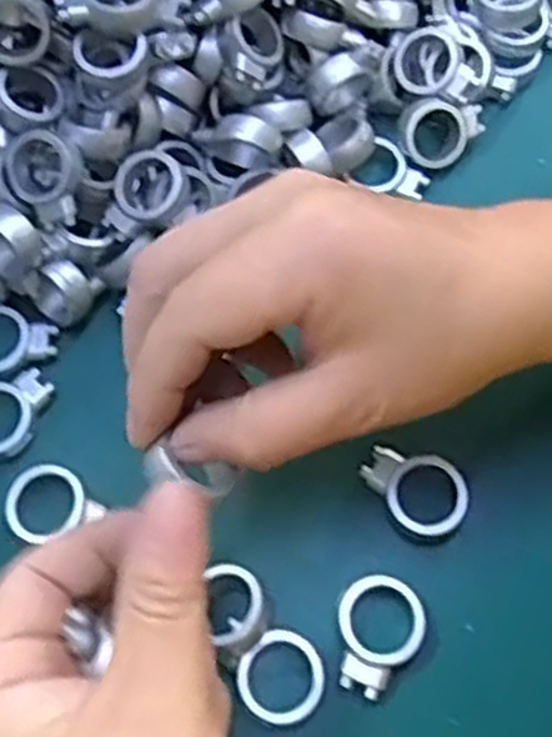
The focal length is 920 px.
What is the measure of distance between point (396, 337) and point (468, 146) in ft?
0.506

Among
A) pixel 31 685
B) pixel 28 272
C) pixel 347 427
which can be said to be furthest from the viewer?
pixel 28 272

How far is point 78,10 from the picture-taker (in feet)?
0.975

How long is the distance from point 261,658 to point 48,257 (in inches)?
5.83

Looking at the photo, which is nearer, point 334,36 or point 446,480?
point 446,480

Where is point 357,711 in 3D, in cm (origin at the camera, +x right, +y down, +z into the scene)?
(2.4, 10.0, 28.8)

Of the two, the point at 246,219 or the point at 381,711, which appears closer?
the point at 246,219

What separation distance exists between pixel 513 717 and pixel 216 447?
12.7 cm

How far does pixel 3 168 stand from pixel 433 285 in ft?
0.539

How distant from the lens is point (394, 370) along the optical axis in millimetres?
236

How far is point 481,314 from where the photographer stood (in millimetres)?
235

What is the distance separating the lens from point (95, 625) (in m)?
0.243

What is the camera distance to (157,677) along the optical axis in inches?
8.49

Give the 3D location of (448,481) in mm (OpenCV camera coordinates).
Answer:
(56, 36, 305)

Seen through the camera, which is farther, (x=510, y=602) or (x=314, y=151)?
(x=314, y=151)

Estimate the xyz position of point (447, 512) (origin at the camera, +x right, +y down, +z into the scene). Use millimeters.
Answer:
(54, 45, 303)

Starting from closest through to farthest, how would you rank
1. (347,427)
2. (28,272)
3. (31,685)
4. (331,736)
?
1. (31,685)
2. (347,427)
3. (331,736)
4. (28,272)

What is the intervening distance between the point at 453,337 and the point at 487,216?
2.08 inches

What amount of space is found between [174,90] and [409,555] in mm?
183

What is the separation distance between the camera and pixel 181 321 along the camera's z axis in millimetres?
232

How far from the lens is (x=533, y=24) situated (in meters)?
0.363

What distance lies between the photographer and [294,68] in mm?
359

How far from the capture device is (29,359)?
0.327 m
